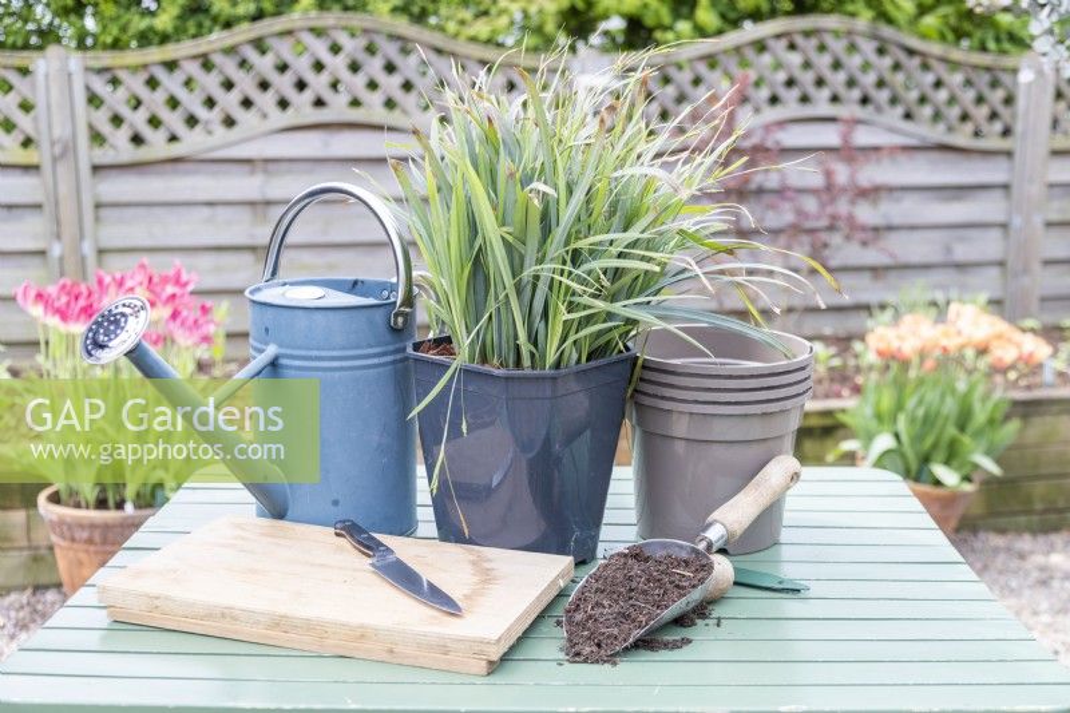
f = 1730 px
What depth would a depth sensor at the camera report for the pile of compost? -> Approx. 1.61 m.
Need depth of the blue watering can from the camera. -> Approx. 1.75 m.
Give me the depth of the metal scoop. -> Approx. 1.70 m.
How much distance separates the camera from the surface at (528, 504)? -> Approx. 1.71 m.
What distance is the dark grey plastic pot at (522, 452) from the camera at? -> Approx. 1.67 m.
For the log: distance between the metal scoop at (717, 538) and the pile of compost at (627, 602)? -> Approx. 0.14 m.
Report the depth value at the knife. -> Approx. 1.66 m.
